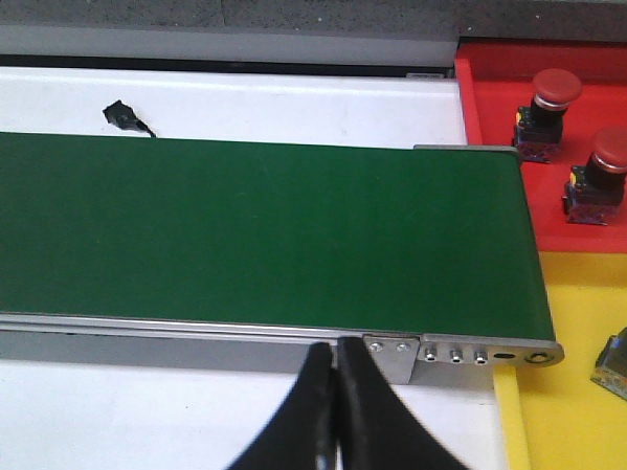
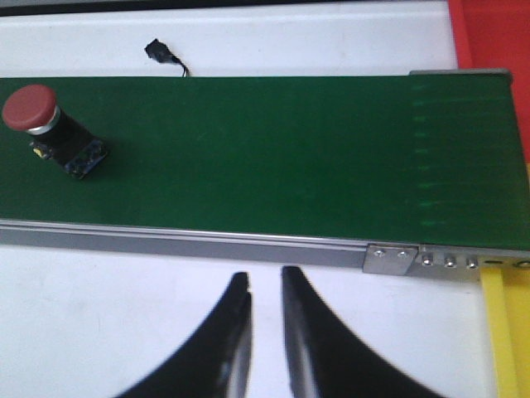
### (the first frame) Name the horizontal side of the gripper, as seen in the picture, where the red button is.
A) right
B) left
A) right

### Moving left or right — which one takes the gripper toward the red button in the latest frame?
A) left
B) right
A) left

